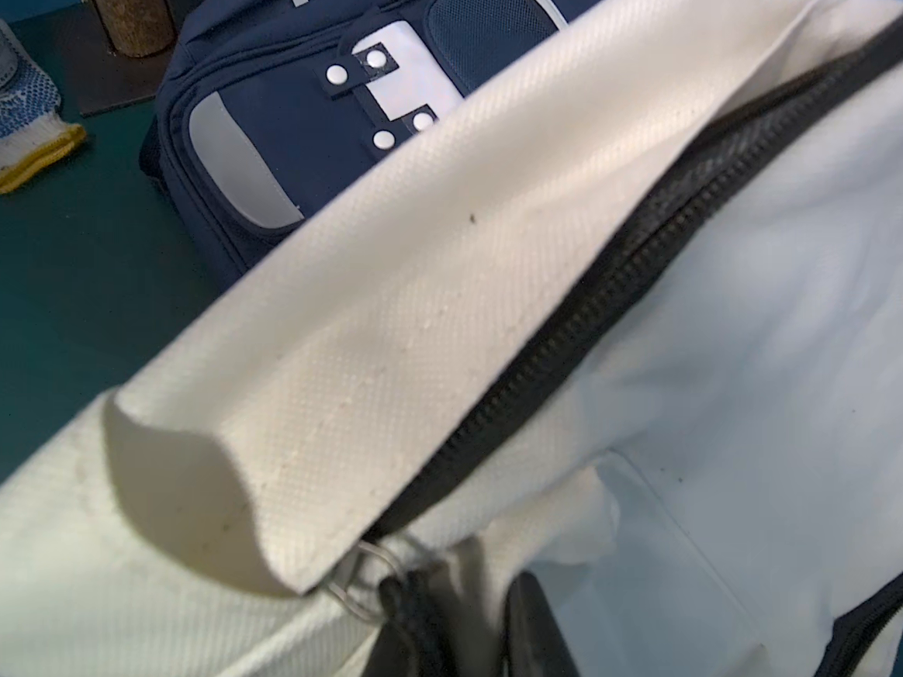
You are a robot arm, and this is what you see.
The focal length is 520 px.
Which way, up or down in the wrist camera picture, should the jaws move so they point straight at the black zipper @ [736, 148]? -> up
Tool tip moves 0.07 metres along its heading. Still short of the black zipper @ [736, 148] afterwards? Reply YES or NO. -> NO
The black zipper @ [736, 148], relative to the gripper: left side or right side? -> right
